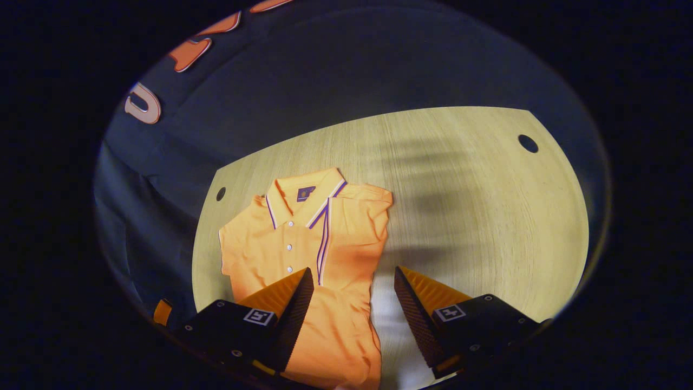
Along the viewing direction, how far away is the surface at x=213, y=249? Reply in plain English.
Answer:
Seen from the camera, the surface at x=213, y=249 lies at a depth of 13.9 in.
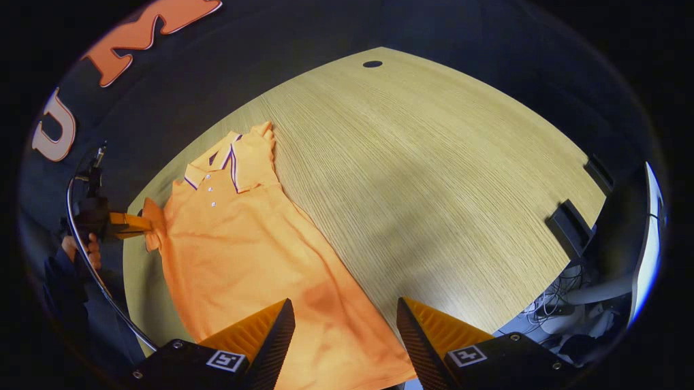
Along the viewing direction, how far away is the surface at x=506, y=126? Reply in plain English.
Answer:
Seen from the camera, the surface at x=506, y=126 lies at a depth of 10.8 in.
